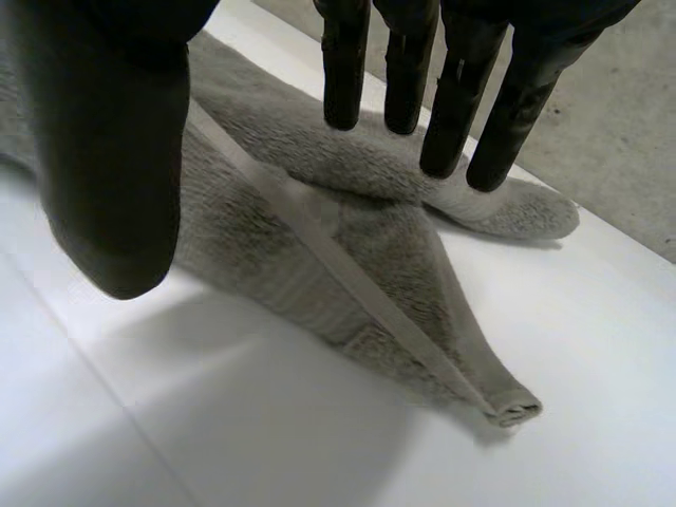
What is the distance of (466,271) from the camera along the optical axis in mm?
303

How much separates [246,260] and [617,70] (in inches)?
18.94

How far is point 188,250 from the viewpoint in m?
0.212

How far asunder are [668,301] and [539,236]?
0.139 m

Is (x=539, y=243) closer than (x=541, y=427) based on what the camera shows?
No

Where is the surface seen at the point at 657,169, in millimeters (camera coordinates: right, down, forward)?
(361, -90, 460)

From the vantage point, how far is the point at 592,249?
40.9 centimetres

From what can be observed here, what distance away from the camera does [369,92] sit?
22.04 inches

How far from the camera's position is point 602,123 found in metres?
0.478

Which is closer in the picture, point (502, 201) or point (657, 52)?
point (502, 201)

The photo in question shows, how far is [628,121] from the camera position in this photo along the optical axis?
464 mm

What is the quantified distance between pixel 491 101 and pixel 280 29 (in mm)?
345

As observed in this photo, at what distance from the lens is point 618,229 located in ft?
1.596

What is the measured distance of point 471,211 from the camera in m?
0.330

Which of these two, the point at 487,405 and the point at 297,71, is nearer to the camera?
the point at 487,405

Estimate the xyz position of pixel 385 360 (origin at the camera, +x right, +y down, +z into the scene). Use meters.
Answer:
(0.025, 0.055, 0.205)

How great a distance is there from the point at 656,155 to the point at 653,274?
0.139m

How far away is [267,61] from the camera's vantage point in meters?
0.527

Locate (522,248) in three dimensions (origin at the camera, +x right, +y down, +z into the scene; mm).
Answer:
(161, -1, 356)

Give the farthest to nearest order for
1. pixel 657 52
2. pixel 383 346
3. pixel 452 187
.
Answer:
pixel 657 52
pixel 452 187
pixel 383 346

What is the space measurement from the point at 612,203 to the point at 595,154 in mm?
62

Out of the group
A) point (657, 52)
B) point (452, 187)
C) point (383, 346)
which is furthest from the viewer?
point (657, 52)

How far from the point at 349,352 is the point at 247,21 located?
588 millimetres
